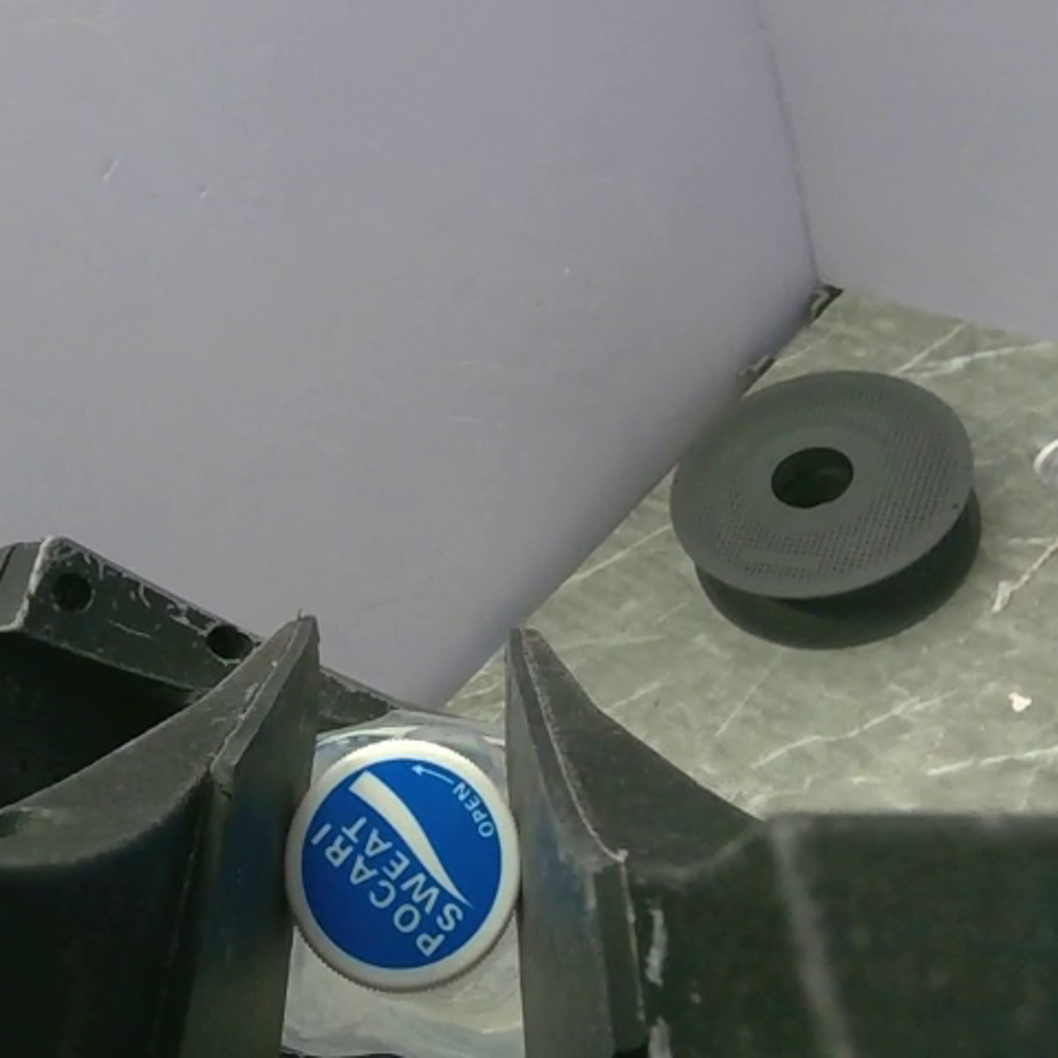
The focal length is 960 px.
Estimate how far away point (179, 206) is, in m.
0.54
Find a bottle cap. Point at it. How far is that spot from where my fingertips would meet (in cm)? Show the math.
Where the fingertips would meet: at (412, 645), depth ≈ 14.9 cm
Bottle cap: at (402, 836), depth ≈ 11.4 cm
Ahead = object depth − fingertip depth = 11.4 − 14.9 = -3.5 cm
Right of the fingertips ≈ 0.0 cm
Down from the fingertips ≈ 1.9 cm
Total distance = √(ahead² + right² + down²) = √((-3.5)² + 0.0² + 1.9²) = 4.0 cm
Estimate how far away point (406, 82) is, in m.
0.58
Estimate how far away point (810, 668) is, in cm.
64.4
